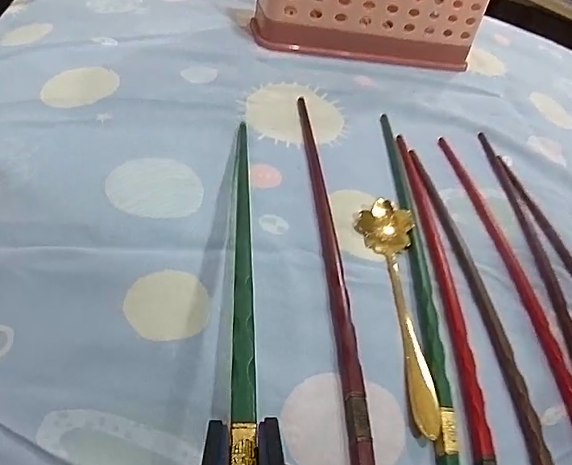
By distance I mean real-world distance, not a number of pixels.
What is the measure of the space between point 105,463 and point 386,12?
349 mm

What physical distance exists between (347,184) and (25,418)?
19.5cm

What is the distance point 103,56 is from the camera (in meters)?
0.325

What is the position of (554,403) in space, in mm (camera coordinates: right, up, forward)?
(127, -74, 197)

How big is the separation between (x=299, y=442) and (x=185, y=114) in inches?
7.84

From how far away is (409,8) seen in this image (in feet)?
1.149

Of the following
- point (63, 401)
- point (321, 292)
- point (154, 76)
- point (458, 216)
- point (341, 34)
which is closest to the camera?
point (63, 401)

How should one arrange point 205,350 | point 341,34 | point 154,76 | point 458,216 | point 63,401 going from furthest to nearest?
point 341,34 → point 154,76 → point 458,216 → point 205,350 → point 63,401

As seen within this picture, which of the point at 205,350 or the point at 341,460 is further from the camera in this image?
the point at 205,350

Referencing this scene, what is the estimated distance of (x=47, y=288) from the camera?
192mm

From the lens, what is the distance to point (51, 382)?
6.47 inches

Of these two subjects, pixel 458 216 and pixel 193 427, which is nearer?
pixel 193 427

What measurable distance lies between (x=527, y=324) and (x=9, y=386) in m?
0.236

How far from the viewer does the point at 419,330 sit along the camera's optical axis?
0.693 ft

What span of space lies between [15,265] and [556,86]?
0.494 meters

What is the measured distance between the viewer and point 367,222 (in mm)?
244

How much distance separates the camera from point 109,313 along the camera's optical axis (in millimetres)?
189

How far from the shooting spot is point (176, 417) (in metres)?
0.165

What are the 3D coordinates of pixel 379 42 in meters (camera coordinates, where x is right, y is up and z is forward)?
(0.076, 0.152, 0.371)

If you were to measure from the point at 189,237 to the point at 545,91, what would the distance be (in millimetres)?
383

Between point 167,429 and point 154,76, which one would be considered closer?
point 167,429

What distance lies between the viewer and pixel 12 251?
202 mm

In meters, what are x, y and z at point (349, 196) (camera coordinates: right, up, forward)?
(0.033, 0.019, 0.261)
